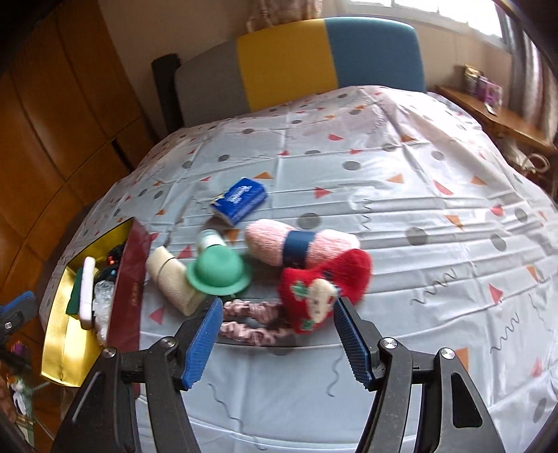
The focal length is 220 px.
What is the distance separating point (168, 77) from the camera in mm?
782

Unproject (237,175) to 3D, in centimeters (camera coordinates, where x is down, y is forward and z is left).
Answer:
(-13.0, 39.0, 7.6)

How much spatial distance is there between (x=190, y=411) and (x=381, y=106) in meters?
0.648

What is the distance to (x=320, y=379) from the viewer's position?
0.157m

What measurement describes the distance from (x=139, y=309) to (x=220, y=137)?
47.4 cm

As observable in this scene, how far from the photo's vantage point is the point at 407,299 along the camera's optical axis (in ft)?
0.595

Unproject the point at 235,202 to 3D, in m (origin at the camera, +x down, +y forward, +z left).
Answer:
(-0.056, 0.292, 0.058)

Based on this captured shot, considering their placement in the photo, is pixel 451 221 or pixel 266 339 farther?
pixel 451 221

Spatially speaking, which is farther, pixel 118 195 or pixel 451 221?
pixel 118 195

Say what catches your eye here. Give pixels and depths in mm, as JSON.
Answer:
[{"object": "round green hat", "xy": [218, 273], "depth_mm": 215}, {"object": "pink ruffled scrunchie", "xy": [249, 324], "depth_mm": 197}, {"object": "blue tissue pack", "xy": [240, 198], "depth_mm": 294}, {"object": "pink yarn skein", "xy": [300, 244], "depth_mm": 214}]

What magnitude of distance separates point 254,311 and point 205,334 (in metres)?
0.109

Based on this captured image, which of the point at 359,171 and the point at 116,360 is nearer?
the point at 116,360

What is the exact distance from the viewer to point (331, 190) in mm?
303

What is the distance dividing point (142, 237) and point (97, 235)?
0.998 feet

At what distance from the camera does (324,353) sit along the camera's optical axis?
0.172 metres

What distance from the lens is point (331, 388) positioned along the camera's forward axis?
0.150m

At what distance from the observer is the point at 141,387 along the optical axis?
6.64 inches

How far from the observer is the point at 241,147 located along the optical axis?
484 millimetres
